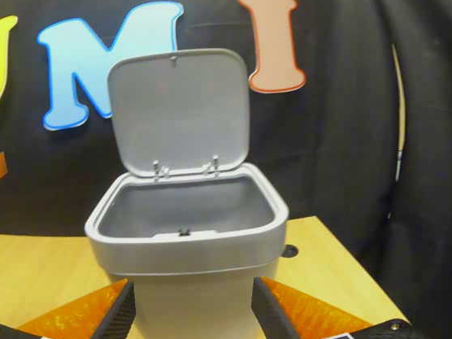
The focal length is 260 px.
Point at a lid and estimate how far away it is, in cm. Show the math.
Position in the image: (180, 114)
Edge pixels: (112, 121), (249, 105)
Apparent size = √((249 − 112)² + (121 − 105)²) = 138 px
True size ≈ 19.6 cm
Depth = focal length × true size / apparent size = 260 × 19.6 / 138 = 36.9 cm
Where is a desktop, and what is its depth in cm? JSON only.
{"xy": [9, 280], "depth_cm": 48.8}
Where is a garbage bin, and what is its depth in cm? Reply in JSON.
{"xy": [188, 255], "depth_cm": 23.0}
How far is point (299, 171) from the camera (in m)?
0.659
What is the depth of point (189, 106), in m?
0.348
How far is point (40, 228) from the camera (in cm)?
67.3
